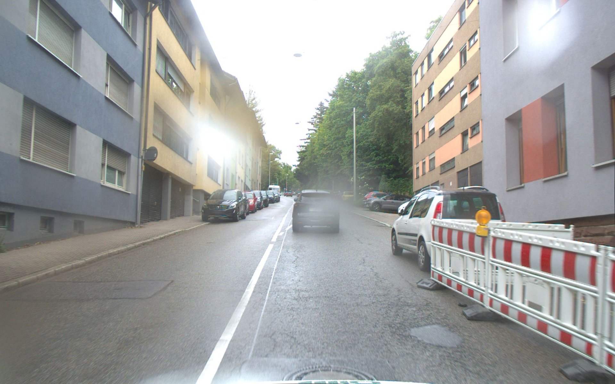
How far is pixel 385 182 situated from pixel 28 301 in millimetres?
49870

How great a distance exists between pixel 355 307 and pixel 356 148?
51.2 metres

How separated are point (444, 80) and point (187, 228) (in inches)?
953

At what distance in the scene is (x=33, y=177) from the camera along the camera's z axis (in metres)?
12.6

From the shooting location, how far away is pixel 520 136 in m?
13.6

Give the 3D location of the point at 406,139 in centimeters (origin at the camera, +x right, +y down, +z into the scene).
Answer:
(971, -493, 5366)

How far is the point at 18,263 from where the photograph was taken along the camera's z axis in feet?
33.1

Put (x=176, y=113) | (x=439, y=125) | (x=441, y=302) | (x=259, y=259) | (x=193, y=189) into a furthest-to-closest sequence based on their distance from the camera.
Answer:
1. (x=439, y=125)
2. (x=193, y=189)
3. (x=176, y=113)
4. (x=259, y=259)
5. (x=441, y=302)

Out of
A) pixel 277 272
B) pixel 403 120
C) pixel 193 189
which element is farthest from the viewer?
pixel 403 120

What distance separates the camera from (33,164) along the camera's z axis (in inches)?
493

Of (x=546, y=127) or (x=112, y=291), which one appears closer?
(x=112, y=291)

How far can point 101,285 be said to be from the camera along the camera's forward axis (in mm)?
8551

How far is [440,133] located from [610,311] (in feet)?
118

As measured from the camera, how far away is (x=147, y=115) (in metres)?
21.4

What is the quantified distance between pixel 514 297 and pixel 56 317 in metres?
5.50

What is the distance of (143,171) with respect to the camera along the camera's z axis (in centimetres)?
2082

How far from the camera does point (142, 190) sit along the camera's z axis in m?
20.6

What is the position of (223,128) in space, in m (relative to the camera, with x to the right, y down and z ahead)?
(-7.30, -4.70, 42.48)

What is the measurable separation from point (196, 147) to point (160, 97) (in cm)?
810

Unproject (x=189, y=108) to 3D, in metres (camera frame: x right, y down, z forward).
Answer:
(-7.38, -4.64, 31.05)

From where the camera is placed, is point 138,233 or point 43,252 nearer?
point 43,252

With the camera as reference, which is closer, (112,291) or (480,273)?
(480,273)

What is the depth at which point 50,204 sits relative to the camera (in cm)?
1339
